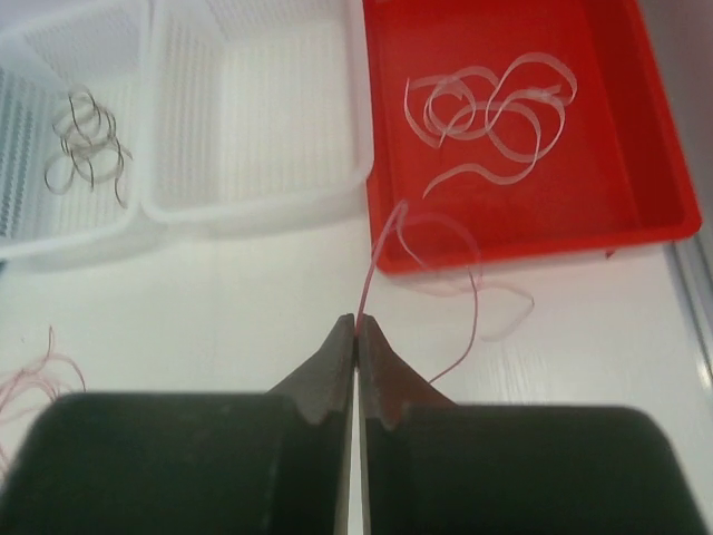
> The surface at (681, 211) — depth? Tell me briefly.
Approximately 40.0cm.
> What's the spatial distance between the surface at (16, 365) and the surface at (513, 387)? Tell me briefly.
Roughly 64.8cm in a straight line.
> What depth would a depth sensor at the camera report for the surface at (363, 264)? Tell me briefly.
It's 52.7cm away.
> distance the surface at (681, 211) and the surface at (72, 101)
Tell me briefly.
They're about 83.7cm apart.
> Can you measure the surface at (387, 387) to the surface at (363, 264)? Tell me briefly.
About 44.6cm.
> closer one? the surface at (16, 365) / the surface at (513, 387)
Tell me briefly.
The surface at (513, 387) is closer.
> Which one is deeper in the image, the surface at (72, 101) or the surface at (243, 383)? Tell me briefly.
Farther: the surface at (72, 101)
